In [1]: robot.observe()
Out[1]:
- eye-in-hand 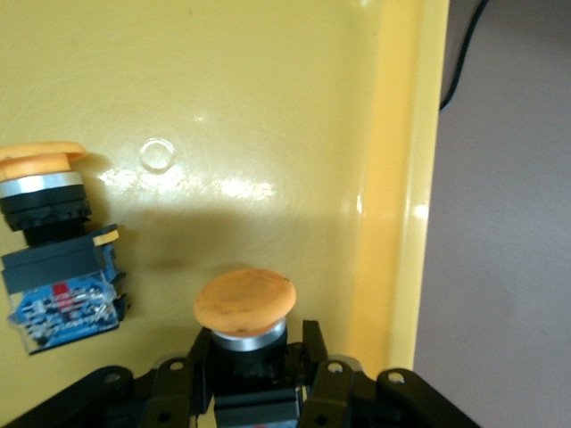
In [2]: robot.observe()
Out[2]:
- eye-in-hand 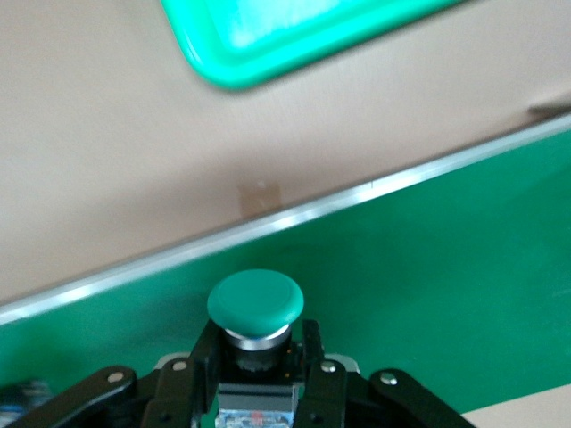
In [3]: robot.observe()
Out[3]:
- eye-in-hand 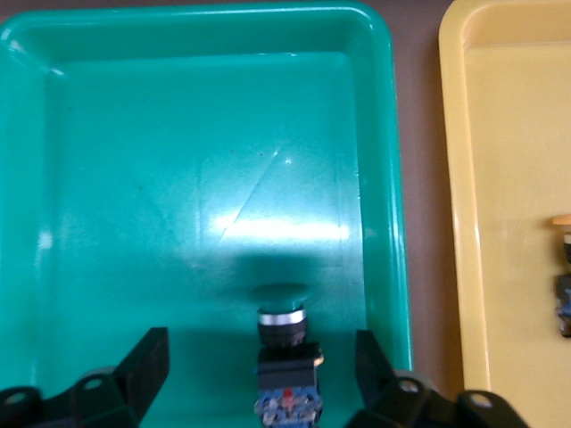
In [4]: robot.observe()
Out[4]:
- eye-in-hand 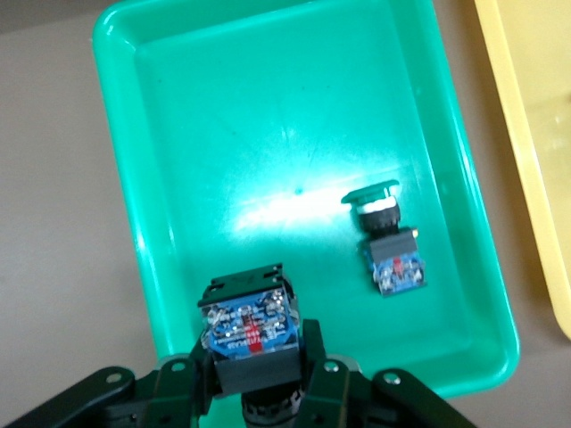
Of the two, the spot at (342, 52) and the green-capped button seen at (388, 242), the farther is the spot at (342, 52).
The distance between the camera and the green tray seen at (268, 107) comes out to 27.6 cm.
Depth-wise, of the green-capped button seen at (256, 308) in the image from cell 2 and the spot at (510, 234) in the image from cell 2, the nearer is the green-capped button seen at (256, 308) in the image from cell 2.
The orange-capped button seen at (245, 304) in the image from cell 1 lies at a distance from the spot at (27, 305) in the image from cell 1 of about 8.4 cm.
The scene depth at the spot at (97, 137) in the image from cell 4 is 27.8 cm.
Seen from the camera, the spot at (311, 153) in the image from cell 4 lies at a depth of 27.4 cm.
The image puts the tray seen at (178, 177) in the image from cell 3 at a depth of 23.1 cm.
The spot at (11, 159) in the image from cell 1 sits 13.1 cm from the camera.
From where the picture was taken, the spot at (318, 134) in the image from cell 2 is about 22.8 cm away.
